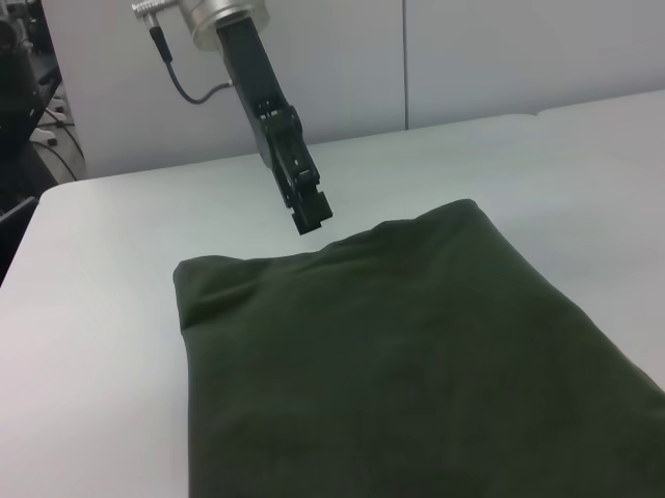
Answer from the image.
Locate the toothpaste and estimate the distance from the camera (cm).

Toothpaste not visible

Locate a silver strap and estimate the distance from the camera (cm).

Not in frame

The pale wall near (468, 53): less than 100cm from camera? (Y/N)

Y

